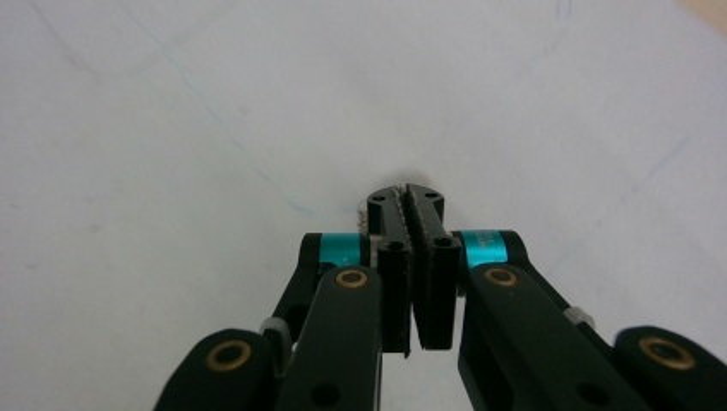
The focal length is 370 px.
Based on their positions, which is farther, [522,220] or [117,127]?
[117,127]

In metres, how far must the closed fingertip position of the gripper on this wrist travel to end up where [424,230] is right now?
0.03

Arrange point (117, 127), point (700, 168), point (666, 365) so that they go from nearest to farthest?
point (666, 365)
point (700, 168)
point (117, 127)

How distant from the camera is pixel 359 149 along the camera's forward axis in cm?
16.6

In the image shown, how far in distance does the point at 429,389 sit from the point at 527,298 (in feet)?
0.32

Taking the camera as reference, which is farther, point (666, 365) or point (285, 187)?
point (285, 187)

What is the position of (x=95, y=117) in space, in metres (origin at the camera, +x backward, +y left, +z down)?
(-0.178, 0.129, -0.042)

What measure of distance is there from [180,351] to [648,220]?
0.20 m

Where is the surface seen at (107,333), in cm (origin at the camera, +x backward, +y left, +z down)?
(-15.8, 10.9, 5.5)

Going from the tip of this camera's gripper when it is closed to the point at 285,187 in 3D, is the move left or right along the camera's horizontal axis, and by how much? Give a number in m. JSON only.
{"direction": "left", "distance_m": 0.043}

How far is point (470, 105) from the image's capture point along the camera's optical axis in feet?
0.54

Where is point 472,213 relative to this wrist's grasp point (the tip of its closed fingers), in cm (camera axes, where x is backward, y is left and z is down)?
(-4.4, -3.7, -0.3)

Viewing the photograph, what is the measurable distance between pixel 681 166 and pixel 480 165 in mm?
82

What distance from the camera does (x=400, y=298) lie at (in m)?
0.08

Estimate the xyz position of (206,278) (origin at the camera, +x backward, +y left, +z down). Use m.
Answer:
(-0.160, 0.067, 0.032)

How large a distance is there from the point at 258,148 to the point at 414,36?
8.9 centimetres

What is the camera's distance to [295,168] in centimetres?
16.6

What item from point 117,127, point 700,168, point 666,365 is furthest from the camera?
point 117,127

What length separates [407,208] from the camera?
118mm

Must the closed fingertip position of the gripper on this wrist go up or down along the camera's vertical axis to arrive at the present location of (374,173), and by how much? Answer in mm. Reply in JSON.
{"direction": "up", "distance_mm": 20}

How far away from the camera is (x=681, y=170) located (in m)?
0.15

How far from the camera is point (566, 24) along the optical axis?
0.17m

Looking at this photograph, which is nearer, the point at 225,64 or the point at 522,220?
the point at 522,220

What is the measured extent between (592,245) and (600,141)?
45 millimetres

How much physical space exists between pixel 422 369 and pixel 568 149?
0.11 meters

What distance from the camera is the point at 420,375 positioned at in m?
0.15

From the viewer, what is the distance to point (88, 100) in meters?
0.18
